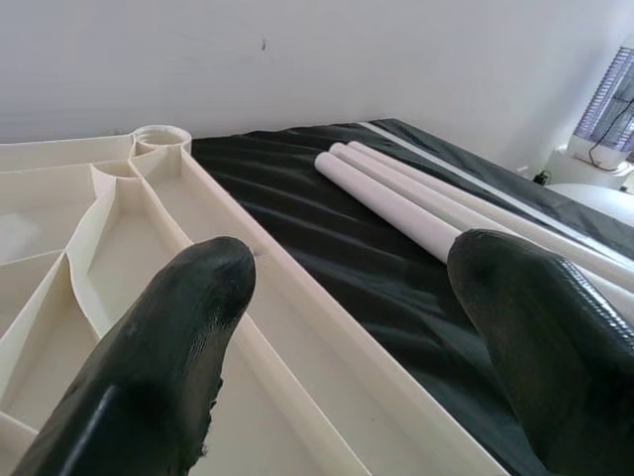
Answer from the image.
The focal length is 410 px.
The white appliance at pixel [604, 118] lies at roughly 120.4 cm from the camera.
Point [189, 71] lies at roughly 51.7 cm from the camera.
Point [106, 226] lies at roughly 30.3 cm from the camera.
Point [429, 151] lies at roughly 72.7 cm from the camera.
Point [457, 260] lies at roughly 9.8 cm from the camera.
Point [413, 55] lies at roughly 80.6 cm from the camera.
